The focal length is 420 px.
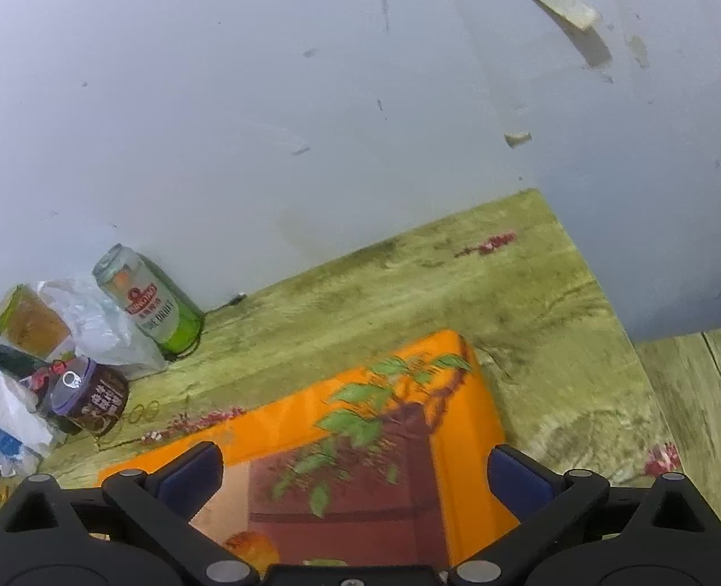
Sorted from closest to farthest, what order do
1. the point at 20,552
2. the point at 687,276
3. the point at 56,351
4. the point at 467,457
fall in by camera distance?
the point at 20,552
the point at 467,457
the point at 687,276
the point at 56,351

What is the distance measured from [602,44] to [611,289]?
35.3 cm

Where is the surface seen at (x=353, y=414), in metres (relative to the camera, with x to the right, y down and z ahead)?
(-0.004, 0.072, 0.246)

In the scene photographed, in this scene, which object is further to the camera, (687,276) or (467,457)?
(687,276)

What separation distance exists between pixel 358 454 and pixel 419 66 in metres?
0.342

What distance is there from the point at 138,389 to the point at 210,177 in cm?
31.0

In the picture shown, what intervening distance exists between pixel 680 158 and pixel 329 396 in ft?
1.652

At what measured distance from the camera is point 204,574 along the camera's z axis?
0.160ft

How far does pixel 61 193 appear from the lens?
0.425 meters

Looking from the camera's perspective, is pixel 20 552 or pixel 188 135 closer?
pixel 20 552

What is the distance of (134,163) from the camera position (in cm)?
41.5

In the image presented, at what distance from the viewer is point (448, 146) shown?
0.422 metres

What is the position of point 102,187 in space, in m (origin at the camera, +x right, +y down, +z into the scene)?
(-0.302, -0.133, 0.429)

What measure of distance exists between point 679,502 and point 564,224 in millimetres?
474

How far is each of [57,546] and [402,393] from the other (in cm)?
20.4

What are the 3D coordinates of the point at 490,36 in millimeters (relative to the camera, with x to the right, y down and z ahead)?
(122, -247, 340)

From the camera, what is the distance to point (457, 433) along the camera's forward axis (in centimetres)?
20.2

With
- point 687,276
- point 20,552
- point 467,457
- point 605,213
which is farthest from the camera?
point 687,276

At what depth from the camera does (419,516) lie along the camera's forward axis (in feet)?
0.598

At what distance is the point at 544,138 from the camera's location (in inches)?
16.12

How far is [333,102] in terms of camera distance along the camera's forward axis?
0.390 m

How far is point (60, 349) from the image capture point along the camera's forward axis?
0.579 meters

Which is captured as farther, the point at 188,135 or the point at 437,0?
the point at 188,135
